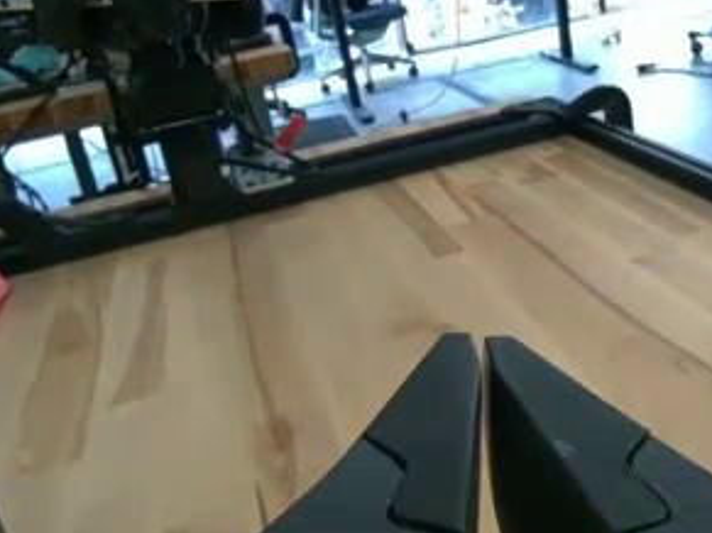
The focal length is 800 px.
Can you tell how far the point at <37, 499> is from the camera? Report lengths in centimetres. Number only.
42.0
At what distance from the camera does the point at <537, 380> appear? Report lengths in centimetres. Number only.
8.9
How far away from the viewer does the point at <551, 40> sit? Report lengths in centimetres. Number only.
484.1
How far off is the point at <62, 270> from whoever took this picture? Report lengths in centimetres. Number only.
72.4
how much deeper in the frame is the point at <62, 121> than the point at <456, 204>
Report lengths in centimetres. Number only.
99.0
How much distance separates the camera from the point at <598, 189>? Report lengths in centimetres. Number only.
65.1
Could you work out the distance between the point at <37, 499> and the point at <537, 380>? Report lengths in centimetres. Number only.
39.1
